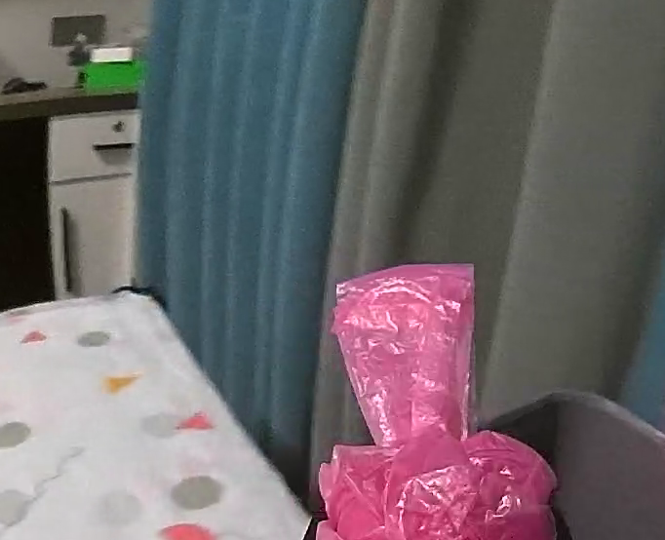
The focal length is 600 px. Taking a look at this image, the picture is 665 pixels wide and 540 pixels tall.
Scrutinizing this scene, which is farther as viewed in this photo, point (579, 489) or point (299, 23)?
point (299, 23)

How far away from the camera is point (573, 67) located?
13.72 inches

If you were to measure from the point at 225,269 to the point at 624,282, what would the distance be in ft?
1.859

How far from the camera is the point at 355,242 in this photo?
48.9 cm

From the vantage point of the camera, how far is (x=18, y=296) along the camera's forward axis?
1.352m

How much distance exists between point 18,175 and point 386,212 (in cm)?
114.0

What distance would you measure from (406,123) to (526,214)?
110 mm

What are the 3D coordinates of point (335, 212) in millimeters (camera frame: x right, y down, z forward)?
(2, -53, 553)

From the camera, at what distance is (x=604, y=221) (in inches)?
14.43

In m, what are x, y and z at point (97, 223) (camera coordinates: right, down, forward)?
(-0.545, -0.124, 1.312)

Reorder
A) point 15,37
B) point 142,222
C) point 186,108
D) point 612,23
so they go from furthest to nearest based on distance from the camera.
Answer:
point 15,37 → point 142,222 → point 186,108 → point 612,23

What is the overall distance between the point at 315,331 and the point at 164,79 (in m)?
0.751

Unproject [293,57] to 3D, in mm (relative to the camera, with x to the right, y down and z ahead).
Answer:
(-44, -214, 571)

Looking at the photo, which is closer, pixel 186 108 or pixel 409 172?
pixel 409 172

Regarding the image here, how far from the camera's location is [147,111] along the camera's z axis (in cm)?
119.0

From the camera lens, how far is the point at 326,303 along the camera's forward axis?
57.8 centimetres

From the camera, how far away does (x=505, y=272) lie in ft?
1.402

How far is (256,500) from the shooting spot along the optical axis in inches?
12.79

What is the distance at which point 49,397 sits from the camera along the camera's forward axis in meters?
0.406

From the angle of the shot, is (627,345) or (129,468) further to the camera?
(627,345)

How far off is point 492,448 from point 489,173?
1.150ft

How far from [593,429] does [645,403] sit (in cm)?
5.4

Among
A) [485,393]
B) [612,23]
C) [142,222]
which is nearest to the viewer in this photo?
[612,23]
